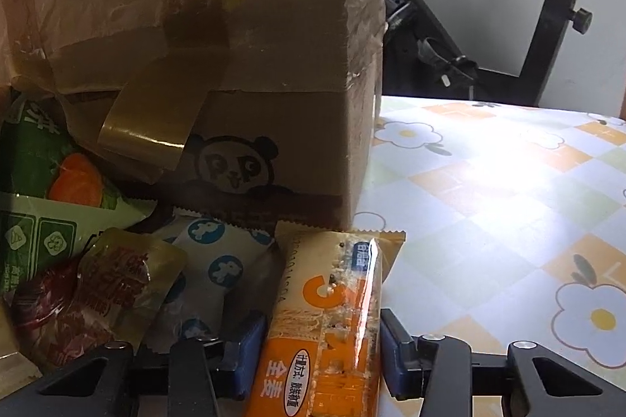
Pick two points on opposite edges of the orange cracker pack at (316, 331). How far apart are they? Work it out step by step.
Actual size ≈ 3.2 cm
Edge pixels: (268, 330), (379, 334)
Size in pixels = sqrt((379 - 268)^2 + (334 - 330)^2) = 111 px
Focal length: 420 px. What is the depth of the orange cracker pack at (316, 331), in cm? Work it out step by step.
Distance = focal length * actual size / size in pixels = 420 * 3.2 / 111 = 12.1 cm
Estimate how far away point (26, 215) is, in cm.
17.7
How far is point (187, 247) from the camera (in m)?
0.190
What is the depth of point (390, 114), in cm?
40.9
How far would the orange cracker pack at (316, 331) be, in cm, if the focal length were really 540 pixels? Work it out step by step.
Distance = focal length * actual size / size in pixels = 540 * 3.2 / 111 = 15.6 cm
